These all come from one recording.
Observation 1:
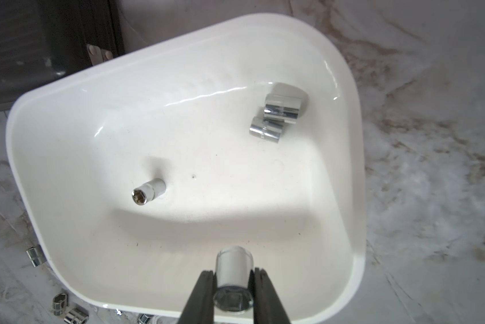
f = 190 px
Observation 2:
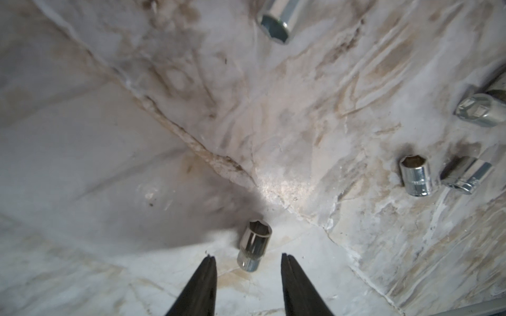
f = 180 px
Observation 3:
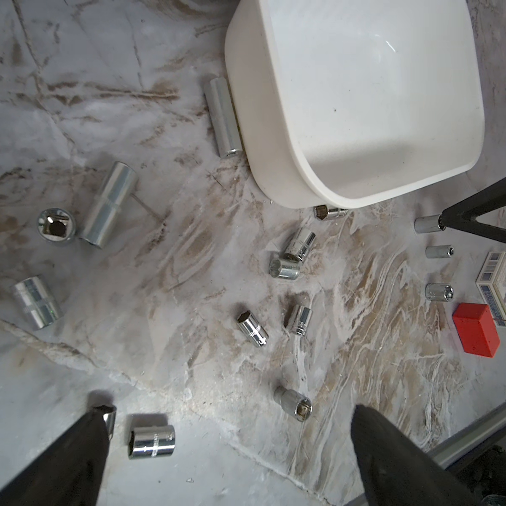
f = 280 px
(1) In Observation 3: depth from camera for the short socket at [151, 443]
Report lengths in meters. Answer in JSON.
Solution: {"answer_m": 0.170}
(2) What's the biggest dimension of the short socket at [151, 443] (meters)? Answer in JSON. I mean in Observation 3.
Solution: {"answer_m": 0.028}
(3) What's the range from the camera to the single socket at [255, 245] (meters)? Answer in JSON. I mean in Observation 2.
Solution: {"answer_m": 0.098}
